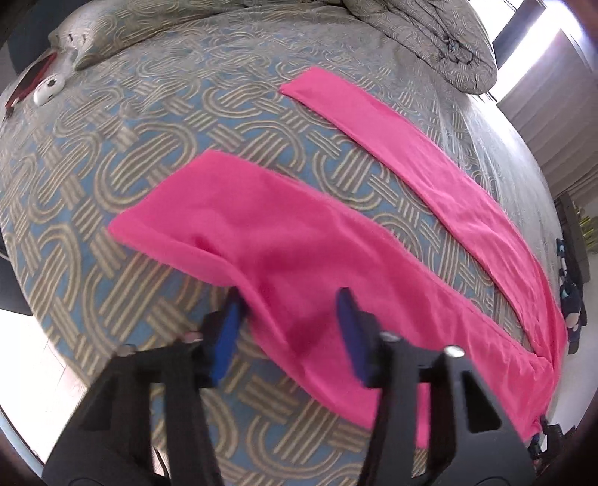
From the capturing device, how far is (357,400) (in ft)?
0.395

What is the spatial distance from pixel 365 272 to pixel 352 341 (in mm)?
67

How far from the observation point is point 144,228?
11.8cm

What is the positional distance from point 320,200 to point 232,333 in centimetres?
10.5

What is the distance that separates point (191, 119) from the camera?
165 millimetres

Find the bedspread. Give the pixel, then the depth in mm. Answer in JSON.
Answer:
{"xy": [149, 156], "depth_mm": 143}

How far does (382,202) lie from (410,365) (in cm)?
14.7

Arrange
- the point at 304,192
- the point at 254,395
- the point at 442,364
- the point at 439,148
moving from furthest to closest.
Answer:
1. the point at 439,148
2. the point at 304,192
3. the point at 254,395
4. the point at 442,364

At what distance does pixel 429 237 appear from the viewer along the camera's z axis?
18.6cm

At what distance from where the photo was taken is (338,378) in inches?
4.80

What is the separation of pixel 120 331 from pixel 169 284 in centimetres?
4.5

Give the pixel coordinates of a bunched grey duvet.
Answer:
(430, 37)

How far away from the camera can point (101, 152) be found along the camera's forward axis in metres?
0.134

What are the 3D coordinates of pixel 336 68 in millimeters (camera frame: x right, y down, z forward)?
(69, -260, 276)

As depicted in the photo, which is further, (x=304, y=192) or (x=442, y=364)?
(x=304, y=192)

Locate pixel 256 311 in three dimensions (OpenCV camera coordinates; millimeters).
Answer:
(-19, 40, 121)

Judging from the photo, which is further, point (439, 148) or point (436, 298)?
point (439, 148)

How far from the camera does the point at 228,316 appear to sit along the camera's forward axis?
3.78 inches

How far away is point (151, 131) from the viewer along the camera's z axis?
5.97 inches
